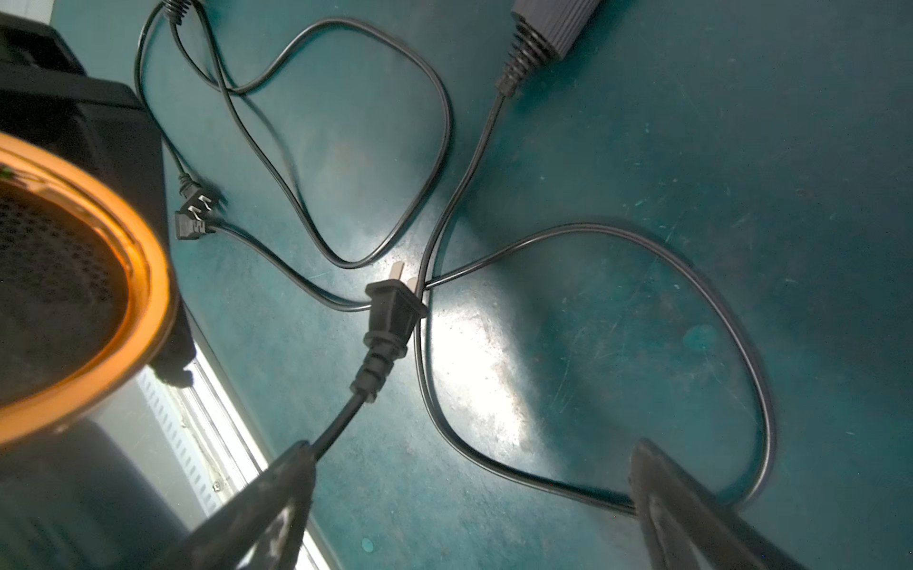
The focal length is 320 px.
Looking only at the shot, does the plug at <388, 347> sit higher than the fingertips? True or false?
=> true
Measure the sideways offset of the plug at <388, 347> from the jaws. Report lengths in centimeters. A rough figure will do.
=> left: 4
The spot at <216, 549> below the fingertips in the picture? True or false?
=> true
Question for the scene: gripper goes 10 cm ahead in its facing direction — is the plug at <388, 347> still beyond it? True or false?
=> false
